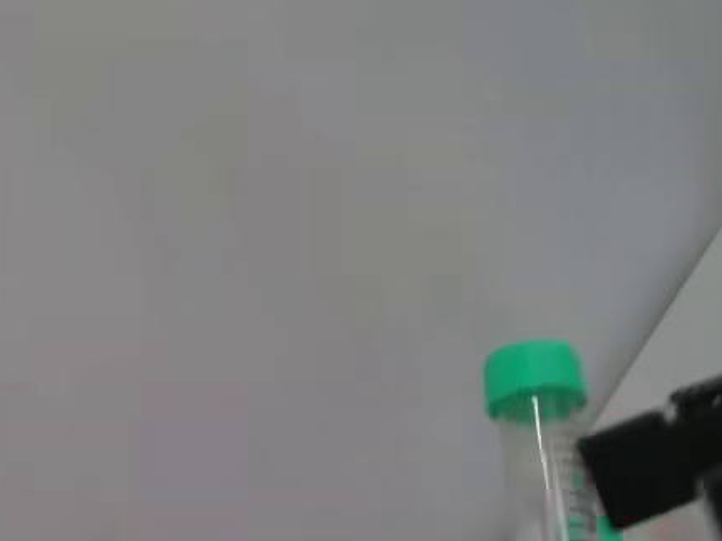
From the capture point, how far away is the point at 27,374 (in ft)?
1.204

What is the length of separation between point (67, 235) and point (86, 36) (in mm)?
77

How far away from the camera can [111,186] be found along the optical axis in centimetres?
39.3

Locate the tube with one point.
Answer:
(553,516)

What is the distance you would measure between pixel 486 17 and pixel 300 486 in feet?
0.875

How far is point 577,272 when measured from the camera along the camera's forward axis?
0.587 m

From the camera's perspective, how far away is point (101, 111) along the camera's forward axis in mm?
391

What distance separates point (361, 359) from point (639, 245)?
238mm

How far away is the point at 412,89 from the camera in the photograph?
50.6 centimetres

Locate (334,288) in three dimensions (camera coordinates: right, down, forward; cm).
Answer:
(-1.2, 0.8, 46.5)

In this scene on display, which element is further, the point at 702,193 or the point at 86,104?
the point at 702,193

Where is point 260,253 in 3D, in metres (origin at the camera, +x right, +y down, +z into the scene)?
(-0.043, -0.007, 0.438)

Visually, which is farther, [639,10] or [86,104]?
[639,10]

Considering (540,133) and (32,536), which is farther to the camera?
(540,133)

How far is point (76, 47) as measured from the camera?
1.266 ft

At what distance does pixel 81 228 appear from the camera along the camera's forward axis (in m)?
0.384

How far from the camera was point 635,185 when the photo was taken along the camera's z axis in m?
0.630

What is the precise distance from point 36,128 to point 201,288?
0.092 meters
